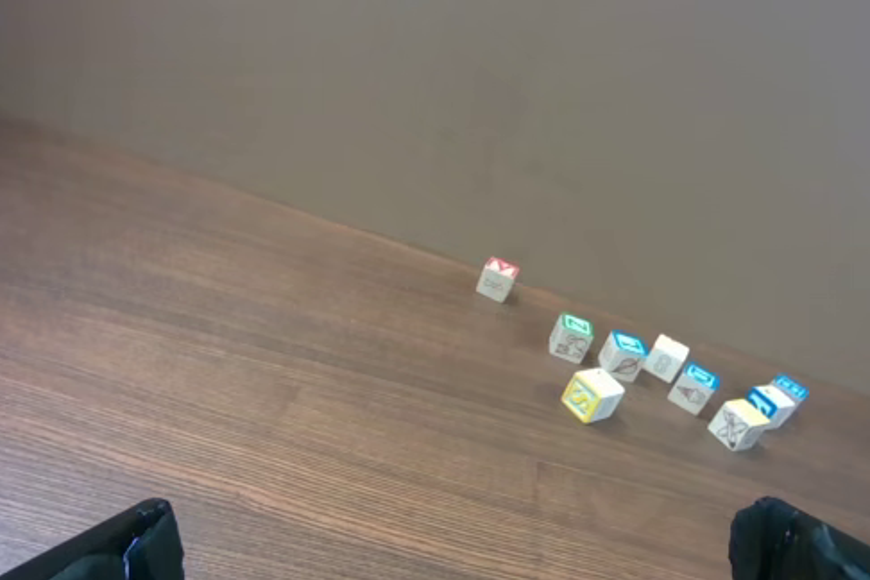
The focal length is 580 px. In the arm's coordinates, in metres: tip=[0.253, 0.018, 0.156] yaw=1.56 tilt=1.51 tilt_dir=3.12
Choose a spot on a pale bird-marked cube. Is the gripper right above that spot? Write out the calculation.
Pale bird-marked cube: at (595, 392)
Going straight down, the gripper lands: below the picture
Gap right in the picture ≈ 0.146 m
Gap up in the picture ≈ 0.287 m
Picture right, in the arm's axes = (cos(yaw), sin(yaw)) = (cos(1.56), sin(1.56)) = (0.011, 1.000)
Picture up, in the arm's axes = (-sin(yaw), cos(yaw)) = (-1.000, 0.011)
Move = gap right * picture right + gap up * picture up = 0.146 * (0.011, 1.000) + 0.287 * (-1.000, 0.011) = (-0.285, 0.149) m
Target = tip + move = (0.253, 0.018) + (-0.285, 0.149) = (-0.032, 0.167) m
Length of the move = sqrt((-0.285)^2 + 0.149^2) = 0.322 m
Lined up (within 0.02 m)? 0.322 >= 0.02, so no
